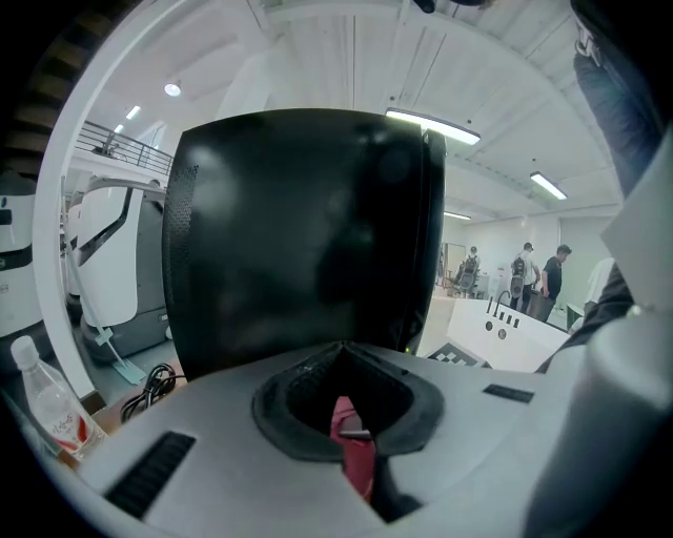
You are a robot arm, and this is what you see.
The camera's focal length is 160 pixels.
Can you see whether the spot at pixel (462, 183) or the spot at pixel (453, 194) is farther from the camera? Format: JSON

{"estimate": "spot at pixel (453, 194)"}

i need the depth for the spot at pixel (464, 195)
Answer in meters. Format: JSON

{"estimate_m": 3.53}

Depth to the spot at pixel (477, 195), please. Answer in meters. Format: JSON

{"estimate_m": 3.26}

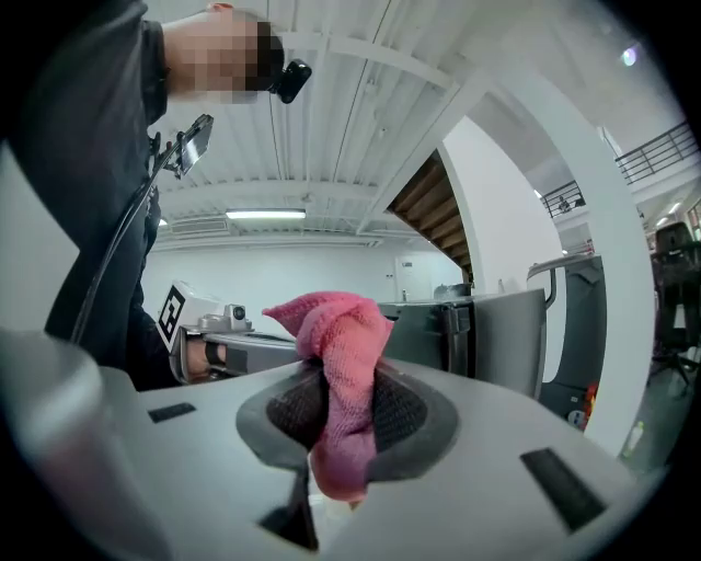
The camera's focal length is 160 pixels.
Can you see whether the spot at pixel (397, 149) or the spot at pixel (457, 194) is farther from the camera? Format: JSON

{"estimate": "spot at pixel (397, 149)"}

i need the depth for the spot at pixel (422, 279)
Answer in meters. Format: JSON

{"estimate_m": 4.21}

Depth to the spot at pixel (375, 248), please. Answer in meters. Format: JSON

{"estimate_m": 4.08}

